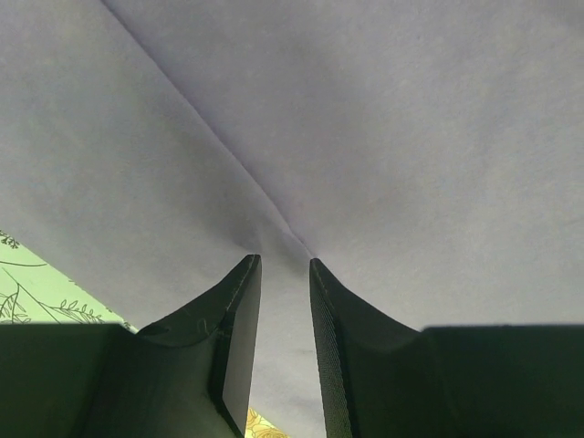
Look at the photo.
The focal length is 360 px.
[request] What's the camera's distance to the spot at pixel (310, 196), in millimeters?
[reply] 147
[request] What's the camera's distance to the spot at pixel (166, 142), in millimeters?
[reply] 136
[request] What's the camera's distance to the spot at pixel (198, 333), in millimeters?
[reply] 71
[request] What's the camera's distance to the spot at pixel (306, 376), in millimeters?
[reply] 214
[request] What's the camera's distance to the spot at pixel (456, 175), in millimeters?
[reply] 141
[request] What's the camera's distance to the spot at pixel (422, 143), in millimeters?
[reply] 134
